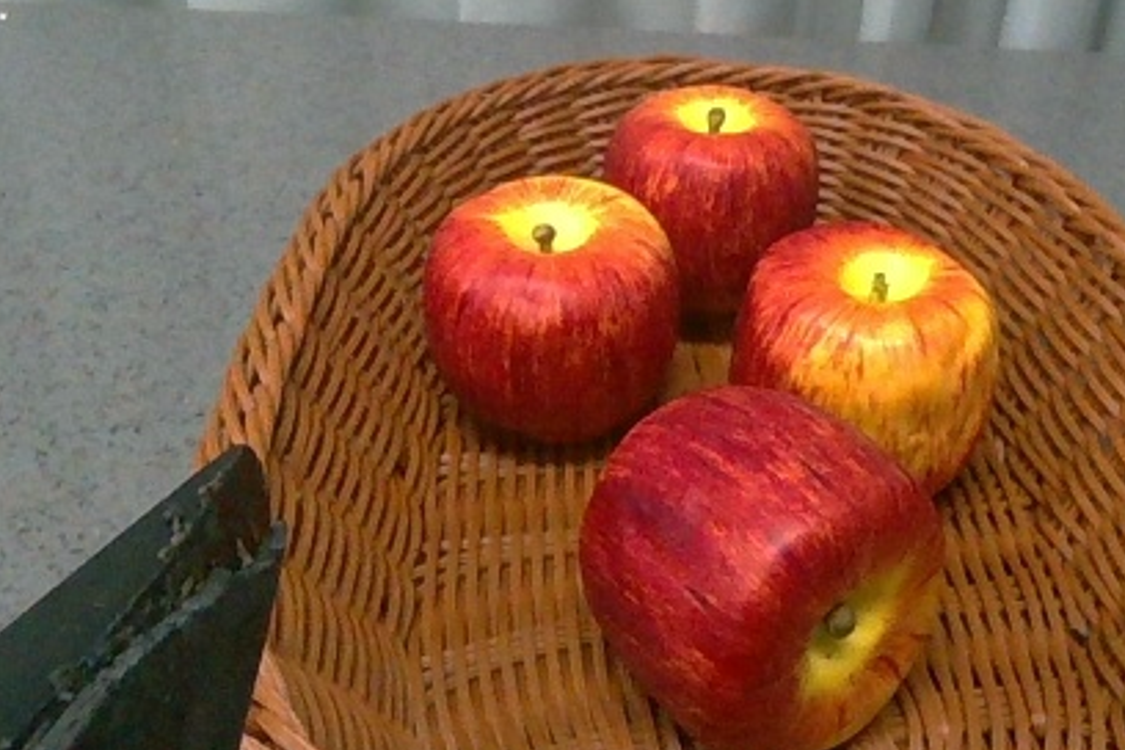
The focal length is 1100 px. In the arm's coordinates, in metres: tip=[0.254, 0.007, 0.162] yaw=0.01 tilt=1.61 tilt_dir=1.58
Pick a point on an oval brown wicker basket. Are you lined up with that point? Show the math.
Oval brown wicker basket: at (335, 464)
Going straight down, the gripper lands: below the image
Gap right in the image: about -0.071 m
Gap up in the image: about 0.125 m
Image right, in the arm's axes = (cos(yaw), sin(yaw)) = (cos(0.01), sin(0.01)) = (1.000, 0.010)
Image up, in the arm's axes = (-sin(yaw), cos(yaw)) = (-0.010, 1.000)
Move = gap right * image right + gap up * image up = -0.071 * (1.000, 0.010) + 0.125 * (-0.010, 1.000) = (-0.072, 0.124) m
New position = tip + move = (0.254, 0.007) + (-0.072, 0.124) = (0.182, 0.131) m
Distance to move = sqrt((-0.072)^2 + 0.124^2) = 0.143 m
Lined up (within 0.02 m)? 0.143 >= 0.02, so no
